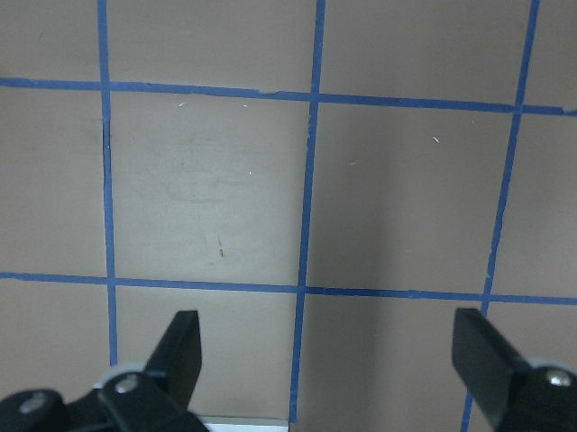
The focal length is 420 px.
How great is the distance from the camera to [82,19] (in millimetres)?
465

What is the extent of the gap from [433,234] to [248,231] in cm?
23.0

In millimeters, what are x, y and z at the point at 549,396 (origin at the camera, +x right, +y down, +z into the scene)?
(55, 40, 92)

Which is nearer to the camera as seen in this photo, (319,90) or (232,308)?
(319,90)

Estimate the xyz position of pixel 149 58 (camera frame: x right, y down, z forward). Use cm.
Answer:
(-16.6, -17.6, 47.5)

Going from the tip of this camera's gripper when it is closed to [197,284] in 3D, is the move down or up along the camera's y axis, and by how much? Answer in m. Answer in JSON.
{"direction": "down", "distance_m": 0.051}

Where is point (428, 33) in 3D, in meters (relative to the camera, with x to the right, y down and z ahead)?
(0.150, -0.205, 0.475)

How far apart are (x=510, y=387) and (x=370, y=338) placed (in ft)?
1.532

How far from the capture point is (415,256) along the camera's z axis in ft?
1.744

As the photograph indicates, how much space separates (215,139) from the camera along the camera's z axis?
0.496 meters

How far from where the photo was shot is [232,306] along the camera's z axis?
0.541 metres

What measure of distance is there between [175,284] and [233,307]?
7.9cm

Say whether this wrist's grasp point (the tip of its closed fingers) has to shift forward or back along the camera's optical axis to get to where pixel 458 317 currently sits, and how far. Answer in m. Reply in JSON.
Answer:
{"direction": "back", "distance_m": 0.021}

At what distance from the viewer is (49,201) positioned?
50.8cm

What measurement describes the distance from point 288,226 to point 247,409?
26.3cm

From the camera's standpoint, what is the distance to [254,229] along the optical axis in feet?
1.706

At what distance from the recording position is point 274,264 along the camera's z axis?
530 mm

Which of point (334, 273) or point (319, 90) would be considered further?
point (334, 273)

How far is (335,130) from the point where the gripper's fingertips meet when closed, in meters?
0.366

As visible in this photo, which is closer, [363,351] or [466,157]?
[466,157]

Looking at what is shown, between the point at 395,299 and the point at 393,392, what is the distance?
0.448 feet

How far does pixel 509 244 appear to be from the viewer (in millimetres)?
531

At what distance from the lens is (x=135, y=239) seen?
520 mm

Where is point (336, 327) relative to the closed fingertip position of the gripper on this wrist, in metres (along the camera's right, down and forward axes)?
(0.042, 0.109, 0.391)

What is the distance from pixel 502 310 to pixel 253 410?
0.358m
